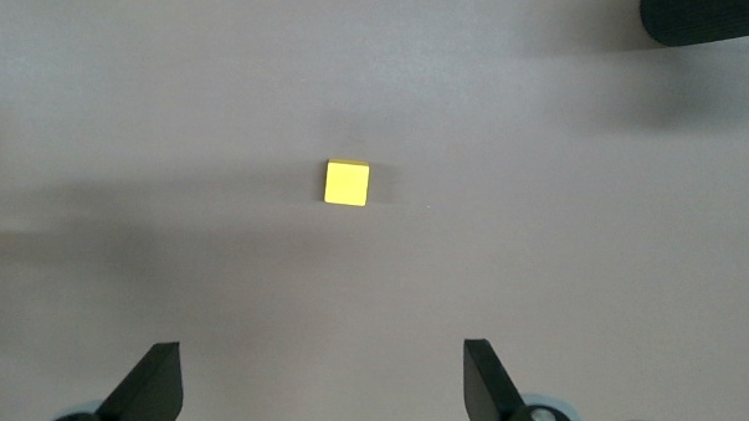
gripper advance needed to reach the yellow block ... 41.8 centimetres.
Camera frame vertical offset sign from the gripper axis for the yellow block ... Up.
